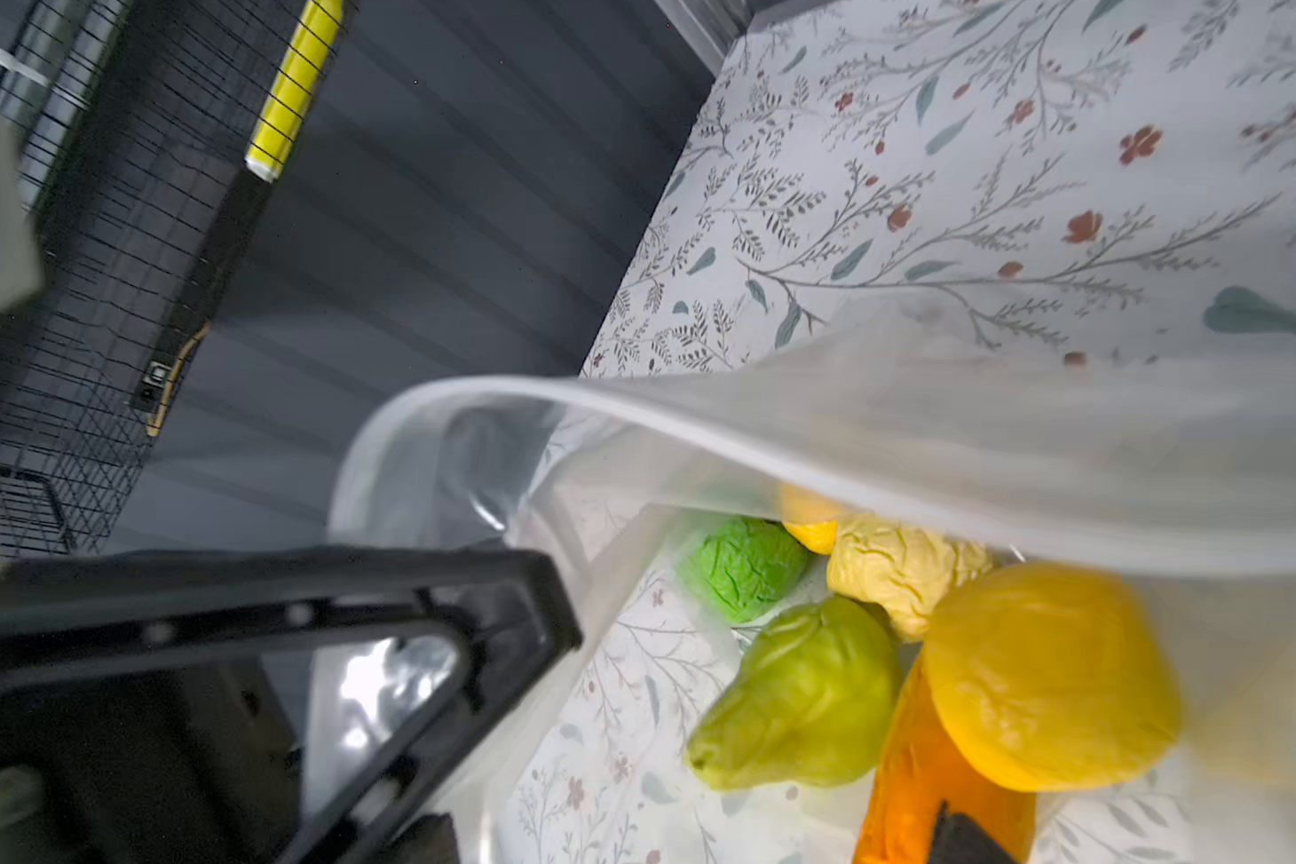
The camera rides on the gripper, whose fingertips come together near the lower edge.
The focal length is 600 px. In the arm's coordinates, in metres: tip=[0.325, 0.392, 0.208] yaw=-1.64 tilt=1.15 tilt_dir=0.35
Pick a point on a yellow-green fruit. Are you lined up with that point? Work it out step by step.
Yellow-green fruit: pixel (798, 722)
Where the gripper would land if it went straight down: (1034, 857)
Gap right in the image ≈ -0.049 m
Gap up in the image ≈ 0.041 m
Image right, in the arm's axes = (cos(yaw), sin(yaw)) = (cos(-1.64), sin(-1.64)) = (-0.069, -0.998)
Image up, in the arm's axes = (-sin(yaw), cos(yaw)) = (0.998, -0.069)
Move = gap right × image right + gap up × image up = -0.049 × (-0.069, -0.998) + 0.041 × (0.998, -0.069) = (0.044, 0.046) m
Target = tip + move = (0.325, 0.392) + (0.044, 0.046) = (0.369, 0.438) m
Distance to move = √(0.044² + 0.046²) = 0.064 m
Lined up (within 0.02 m)? 0.064 ≥ 0.02, so no
